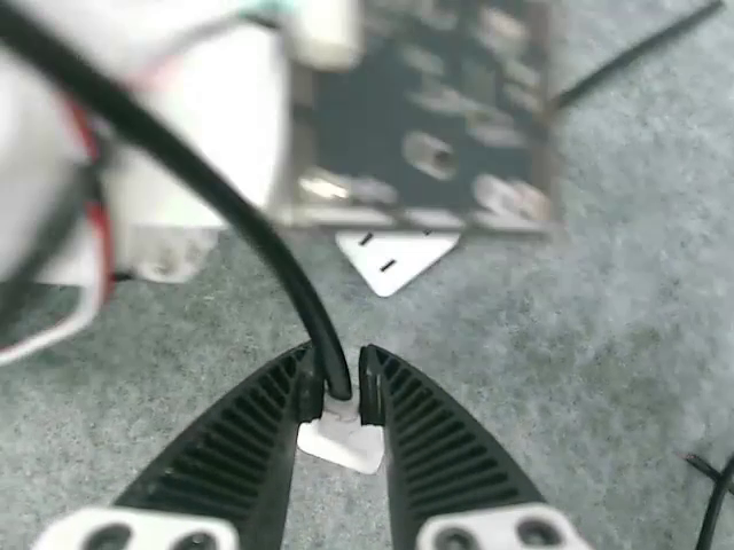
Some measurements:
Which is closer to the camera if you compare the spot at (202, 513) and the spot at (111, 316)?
the spot at (202, 513)

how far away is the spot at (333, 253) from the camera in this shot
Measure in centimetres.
20.8 centimetres

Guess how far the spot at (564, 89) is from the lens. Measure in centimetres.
21.3 centimetres

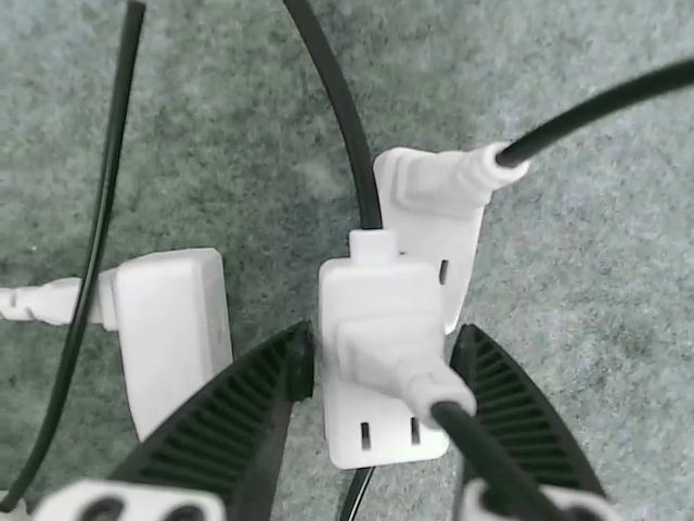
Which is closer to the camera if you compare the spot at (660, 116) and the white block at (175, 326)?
the white block at (175, 326)

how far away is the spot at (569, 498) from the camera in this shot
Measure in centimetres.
7.3 centimetres

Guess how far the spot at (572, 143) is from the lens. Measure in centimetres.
15.9 centimetres

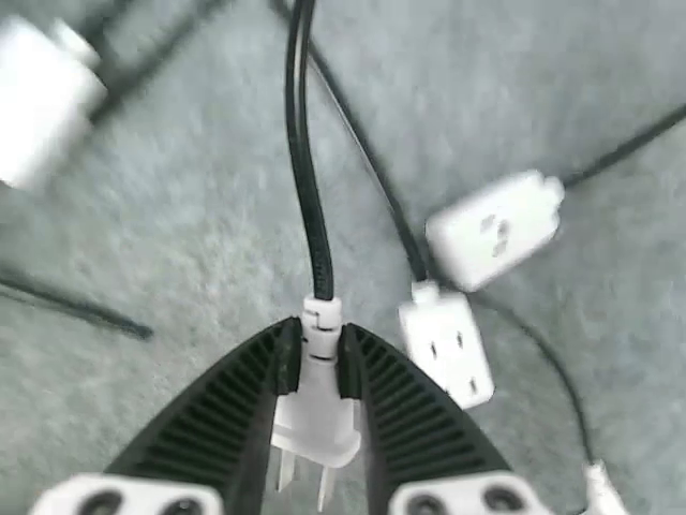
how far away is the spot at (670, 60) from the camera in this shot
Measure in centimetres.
21.3 centimetres

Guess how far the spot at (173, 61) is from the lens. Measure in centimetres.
18.9 centimetres

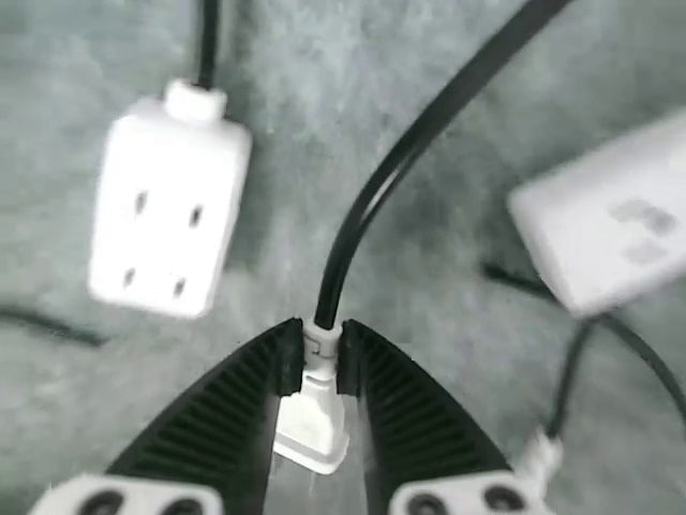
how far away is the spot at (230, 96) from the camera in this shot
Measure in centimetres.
11.6 centimetres

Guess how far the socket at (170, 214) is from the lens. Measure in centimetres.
11.1 centimetres

